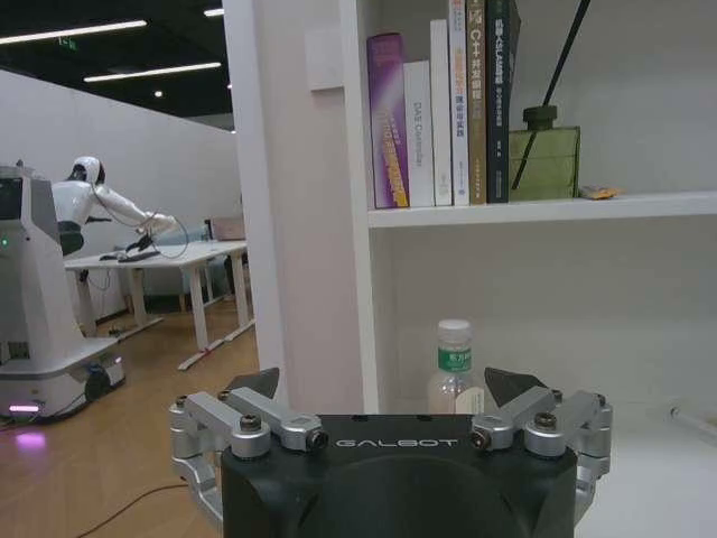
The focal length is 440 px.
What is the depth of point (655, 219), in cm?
66.5
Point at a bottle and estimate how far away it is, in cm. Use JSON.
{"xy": [452, 381], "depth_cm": 53.7}
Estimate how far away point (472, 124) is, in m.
0.51
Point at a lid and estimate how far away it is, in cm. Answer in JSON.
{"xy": [454, 331], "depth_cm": 53.0}
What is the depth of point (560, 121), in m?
0.67
